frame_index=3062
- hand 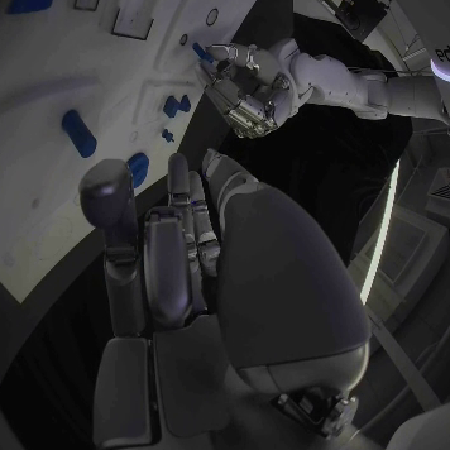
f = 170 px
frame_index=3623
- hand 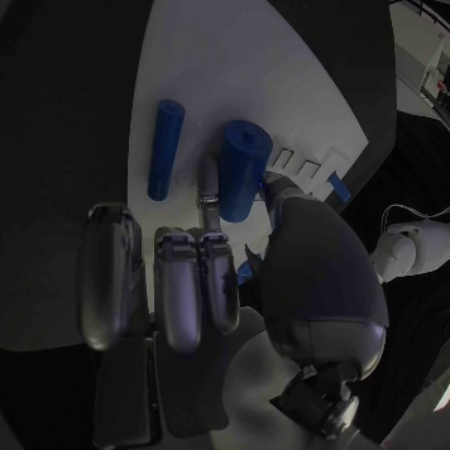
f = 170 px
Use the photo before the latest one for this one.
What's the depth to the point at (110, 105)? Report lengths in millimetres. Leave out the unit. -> 148
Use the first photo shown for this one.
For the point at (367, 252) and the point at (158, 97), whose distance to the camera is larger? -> point at (367, 252)
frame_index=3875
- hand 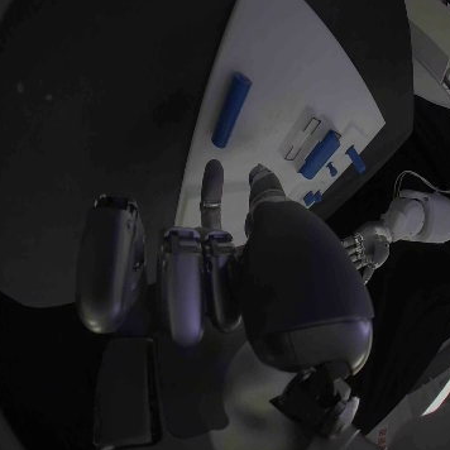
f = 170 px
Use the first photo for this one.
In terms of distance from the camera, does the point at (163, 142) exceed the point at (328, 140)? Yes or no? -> no
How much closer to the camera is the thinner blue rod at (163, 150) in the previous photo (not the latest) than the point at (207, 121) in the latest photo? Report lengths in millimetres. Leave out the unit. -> 46
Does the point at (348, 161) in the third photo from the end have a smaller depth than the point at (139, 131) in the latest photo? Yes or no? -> no
